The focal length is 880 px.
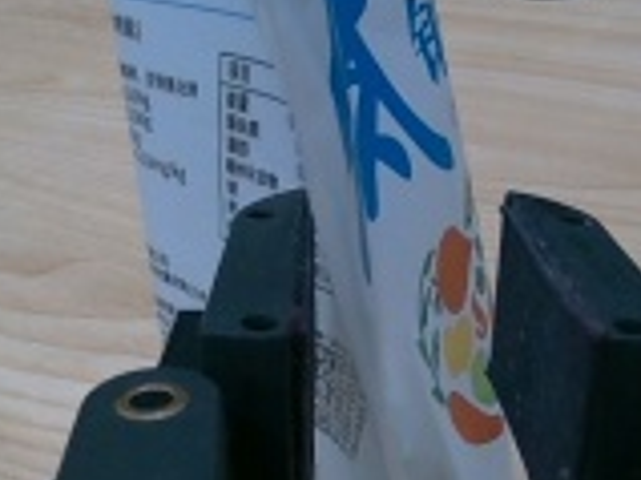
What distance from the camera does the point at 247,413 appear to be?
7.5 centimetres

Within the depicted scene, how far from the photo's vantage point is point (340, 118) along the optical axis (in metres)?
0.097

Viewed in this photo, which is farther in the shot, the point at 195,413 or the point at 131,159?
the point at 131,159

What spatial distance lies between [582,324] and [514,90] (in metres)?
0.257

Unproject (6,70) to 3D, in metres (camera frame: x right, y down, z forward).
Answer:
(-0.139, -0.075, 0.390)

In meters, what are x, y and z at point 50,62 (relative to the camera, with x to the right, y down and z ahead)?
(-0.120, -0.079, 0.392)

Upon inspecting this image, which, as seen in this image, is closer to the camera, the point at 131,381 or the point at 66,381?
the point at 131,381

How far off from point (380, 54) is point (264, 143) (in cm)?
2.1

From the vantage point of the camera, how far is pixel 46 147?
33.1 cm

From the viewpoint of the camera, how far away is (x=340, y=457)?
0.362ft

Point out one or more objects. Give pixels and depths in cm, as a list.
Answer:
- white-and-blue pouch (372, 195): 9.8 cm

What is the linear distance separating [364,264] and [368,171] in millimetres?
10

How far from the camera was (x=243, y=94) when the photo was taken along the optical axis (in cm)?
10.8

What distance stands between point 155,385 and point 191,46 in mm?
53

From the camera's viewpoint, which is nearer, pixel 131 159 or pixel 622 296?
pixel 622 296

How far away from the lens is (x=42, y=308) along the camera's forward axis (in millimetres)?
255

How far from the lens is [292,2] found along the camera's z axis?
9.5 cm

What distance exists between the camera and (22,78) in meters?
0.381
